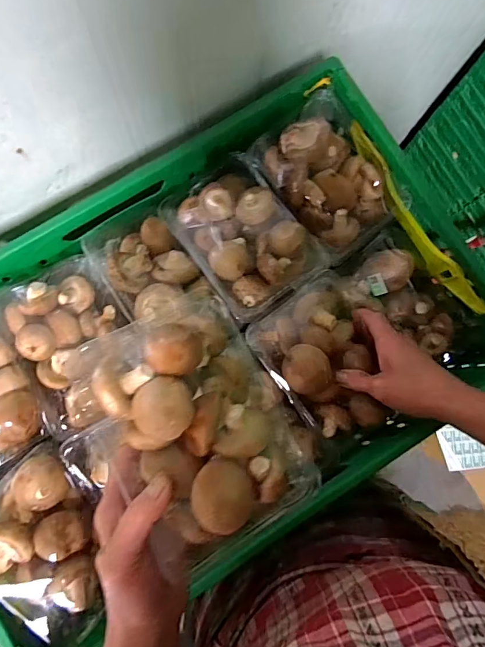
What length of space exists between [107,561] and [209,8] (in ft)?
1.41

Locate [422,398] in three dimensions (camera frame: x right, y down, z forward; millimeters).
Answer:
(162, 68, 374)

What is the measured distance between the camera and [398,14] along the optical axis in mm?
509

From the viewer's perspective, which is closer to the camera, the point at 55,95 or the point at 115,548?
the point at 115,548

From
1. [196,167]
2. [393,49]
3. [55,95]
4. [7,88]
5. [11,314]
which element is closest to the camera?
[7,88]

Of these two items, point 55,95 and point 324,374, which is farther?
point 324,374

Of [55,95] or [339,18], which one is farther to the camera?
[339,18]

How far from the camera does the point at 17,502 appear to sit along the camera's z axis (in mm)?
390

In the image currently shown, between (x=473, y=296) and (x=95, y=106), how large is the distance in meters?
0.43

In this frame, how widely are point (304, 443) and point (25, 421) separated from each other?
11.53 inches

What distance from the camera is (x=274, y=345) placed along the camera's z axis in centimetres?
44.0

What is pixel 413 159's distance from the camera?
3.069 feet

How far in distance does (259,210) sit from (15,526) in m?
0.40

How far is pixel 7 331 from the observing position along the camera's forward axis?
432mm

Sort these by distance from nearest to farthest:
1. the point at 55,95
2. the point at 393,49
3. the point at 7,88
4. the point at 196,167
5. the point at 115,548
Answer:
the point at 115,548 → the point at 7,88 → the point at 55,95 → the point at 196,167 → the point at 393,49

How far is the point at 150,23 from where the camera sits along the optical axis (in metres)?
0.33

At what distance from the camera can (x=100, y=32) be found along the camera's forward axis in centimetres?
31.3

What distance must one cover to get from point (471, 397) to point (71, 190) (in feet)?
1.50

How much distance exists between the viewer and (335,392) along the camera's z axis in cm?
43.4

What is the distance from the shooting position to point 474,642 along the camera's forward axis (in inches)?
8.20

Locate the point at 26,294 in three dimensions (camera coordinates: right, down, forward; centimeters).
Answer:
(-22.7, -3.1, 42.7)

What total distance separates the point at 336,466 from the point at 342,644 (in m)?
0.23

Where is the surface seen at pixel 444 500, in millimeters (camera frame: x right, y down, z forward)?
(545, 479, 1126)
